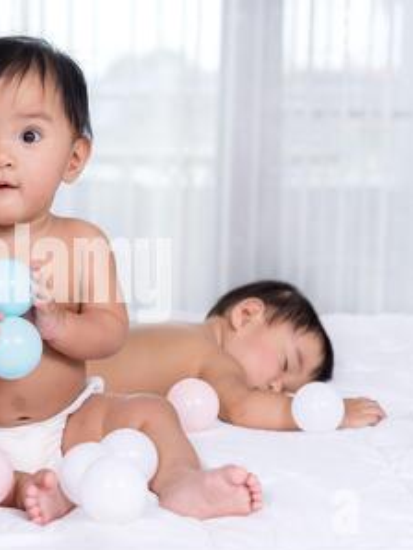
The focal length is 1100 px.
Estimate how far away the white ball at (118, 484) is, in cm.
117.8
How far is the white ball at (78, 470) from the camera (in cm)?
124.2
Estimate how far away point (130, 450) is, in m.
1.32
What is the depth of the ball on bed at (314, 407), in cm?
162.4
